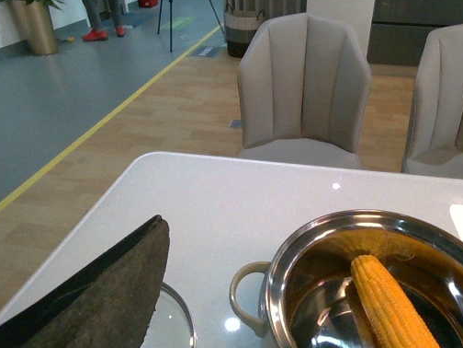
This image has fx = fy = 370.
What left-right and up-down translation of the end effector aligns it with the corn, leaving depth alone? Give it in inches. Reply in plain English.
Move the gripper 4.3 inches right and 10.2 inches down.
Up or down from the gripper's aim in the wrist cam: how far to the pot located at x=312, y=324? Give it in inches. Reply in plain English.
Offset is 12.1 inches down.
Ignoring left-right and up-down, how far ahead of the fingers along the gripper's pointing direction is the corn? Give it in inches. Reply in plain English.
5.3 inches.
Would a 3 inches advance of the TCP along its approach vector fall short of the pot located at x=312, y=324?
Yes
